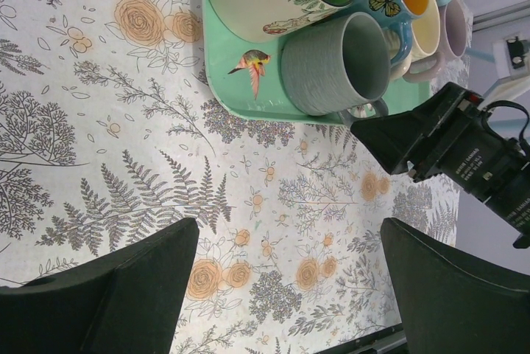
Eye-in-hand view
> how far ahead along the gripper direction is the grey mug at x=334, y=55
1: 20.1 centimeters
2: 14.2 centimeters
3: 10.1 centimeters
1
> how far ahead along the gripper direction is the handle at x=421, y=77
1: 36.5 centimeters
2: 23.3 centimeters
1
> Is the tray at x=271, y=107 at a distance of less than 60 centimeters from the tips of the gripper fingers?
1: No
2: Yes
2
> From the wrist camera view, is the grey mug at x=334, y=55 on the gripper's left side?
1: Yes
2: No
2
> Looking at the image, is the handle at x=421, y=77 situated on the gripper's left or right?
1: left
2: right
2
